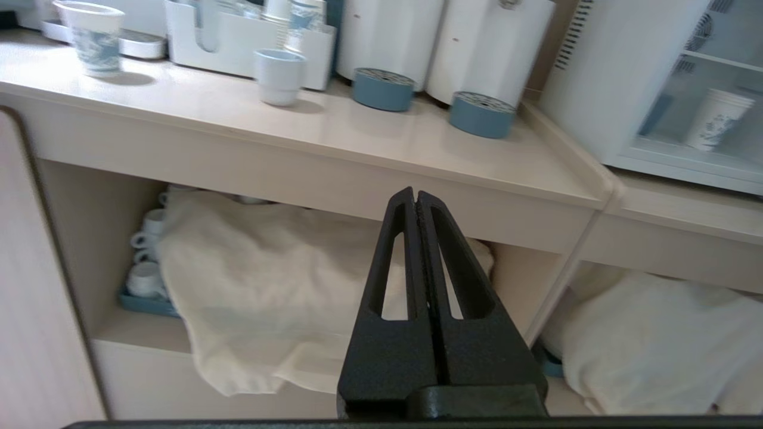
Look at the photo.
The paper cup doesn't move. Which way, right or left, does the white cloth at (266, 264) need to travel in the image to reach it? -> right
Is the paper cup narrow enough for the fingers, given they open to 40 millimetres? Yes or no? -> no
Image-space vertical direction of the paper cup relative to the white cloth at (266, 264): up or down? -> up
